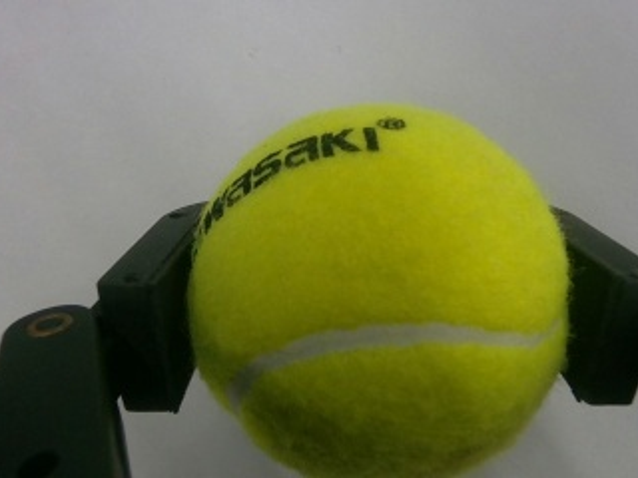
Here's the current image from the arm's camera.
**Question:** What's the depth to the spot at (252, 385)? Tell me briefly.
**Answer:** Relative to the camera, the spot at (252, 385) sits at a depth of 2.5in.

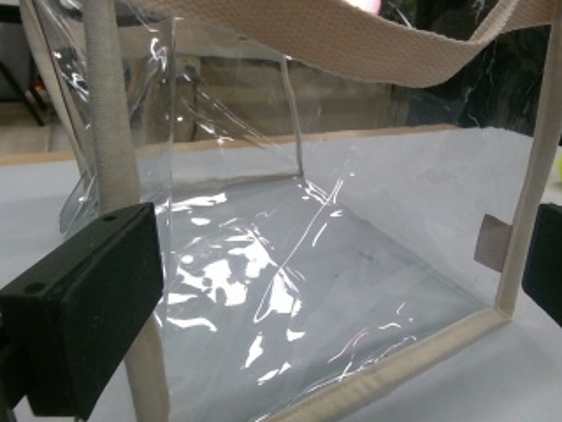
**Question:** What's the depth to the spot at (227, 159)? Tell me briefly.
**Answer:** Relative to the camera, the spot at (227, 159) sits at a depth of 16.8in.

